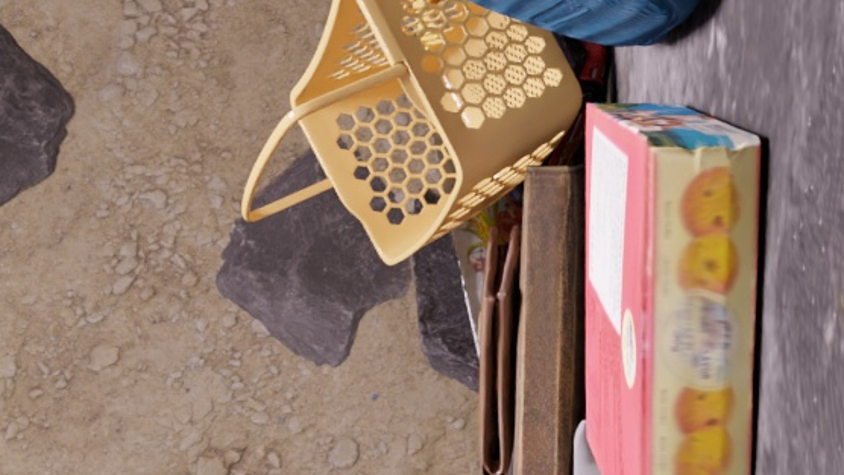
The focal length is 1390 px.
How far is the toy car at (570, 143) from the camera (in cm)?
86.0
